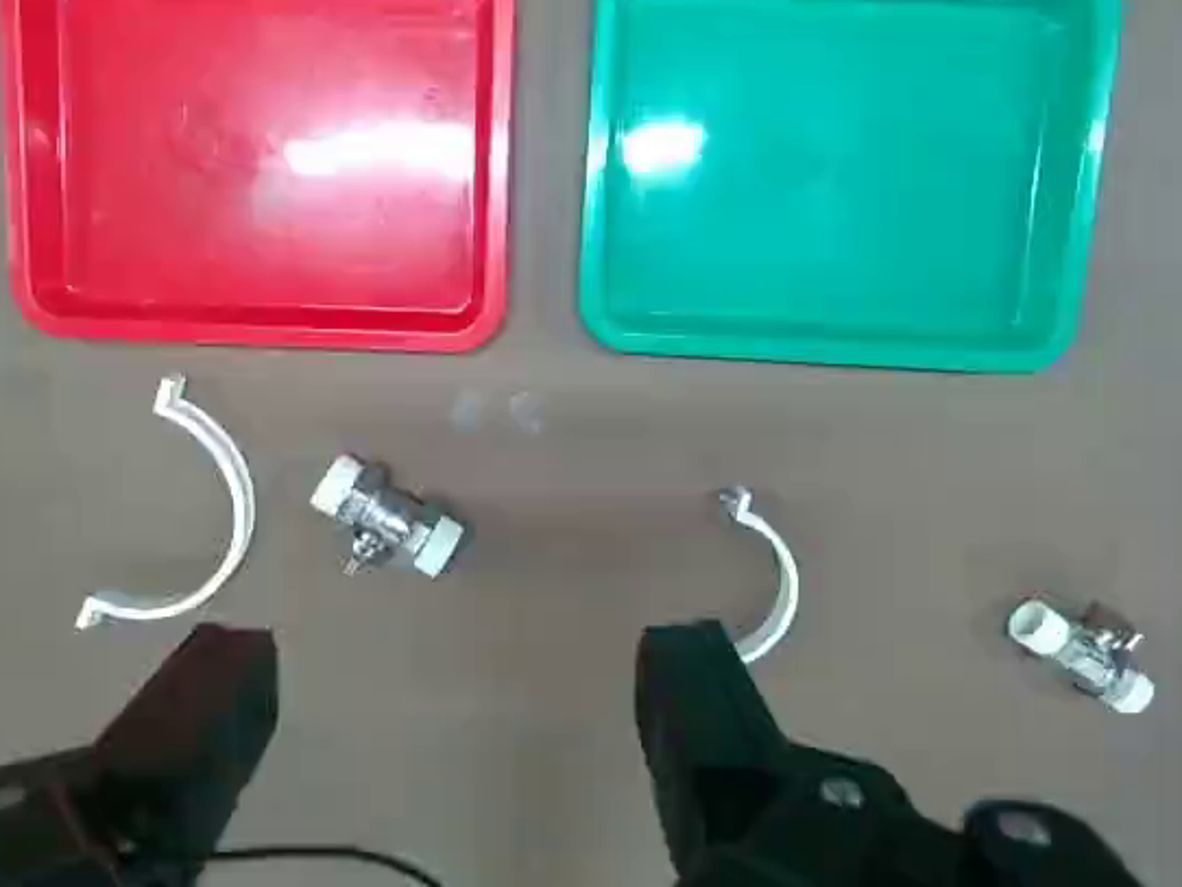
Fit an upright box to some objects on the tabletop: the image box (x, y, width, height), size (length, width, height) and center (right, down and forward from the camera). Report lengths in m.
1. metal valve fitting: [310, 455, 155, 123], [0.099, 0.070, 0.046], [-0.144, 0.056, 0.582] m
2. white curved plastic part: [726, 488, 72, 177], [0.125, 0.045, 0.020], [0.122, 0.092, 0.623] m

